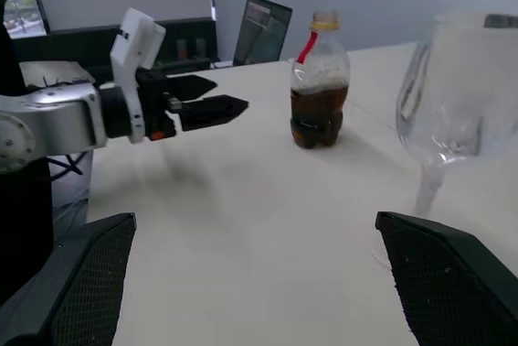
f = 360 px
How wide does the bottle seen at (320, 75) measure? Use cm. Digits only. 6.4
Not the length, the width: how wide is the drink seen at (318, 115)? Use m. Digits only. 0.059
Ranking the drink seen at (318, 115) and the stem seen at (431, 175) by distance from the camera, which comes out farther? drink
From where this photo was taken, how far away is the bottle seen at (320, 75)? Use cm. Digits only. 39.1
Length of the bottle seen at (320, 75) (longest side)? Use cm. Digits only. 14.4
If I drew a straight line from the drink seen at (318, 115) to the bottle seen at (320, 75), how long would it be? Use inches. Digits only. 1.8
